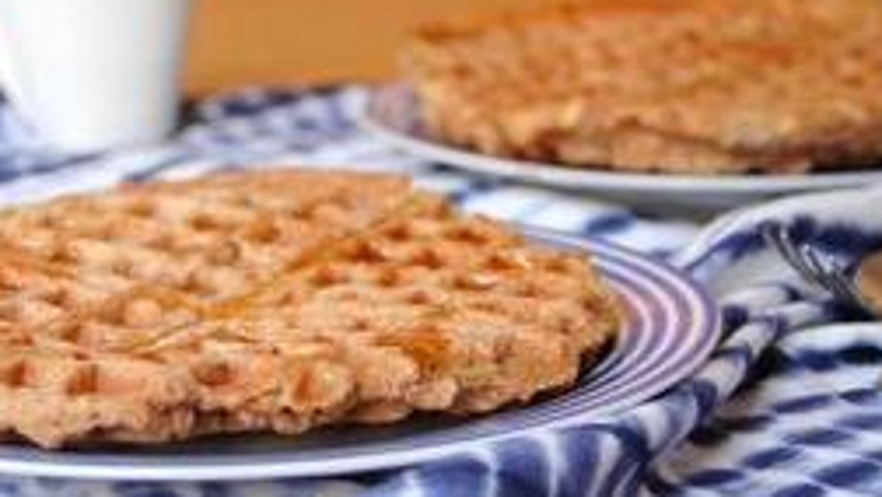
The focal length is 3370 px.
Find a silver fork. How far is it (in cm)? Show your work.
Position in the image: (817, 267)
Endpoints: (764, 225), (876, 313)
Size in the image = sqrt((876 - 764)**2 + (313 - 225)**2) = 142 px
Real size ~ 3.6 cm
Depth = focal length * real size / size in the image = 3370 * 3.6 / 142 = 85.4 cm
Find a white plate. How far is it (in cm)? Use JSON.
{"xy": [348, 449], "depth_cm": 70.4}
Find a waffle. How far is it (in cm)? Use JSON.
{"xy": [201, 309], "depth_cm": 77.4}
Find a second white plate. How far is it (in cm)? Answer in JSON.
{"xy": [659, 183], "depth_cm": 94.8}
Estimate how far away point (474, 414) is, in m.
0.731
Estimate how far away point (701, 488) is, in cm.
73.8
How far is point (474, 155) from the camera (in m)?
0.996
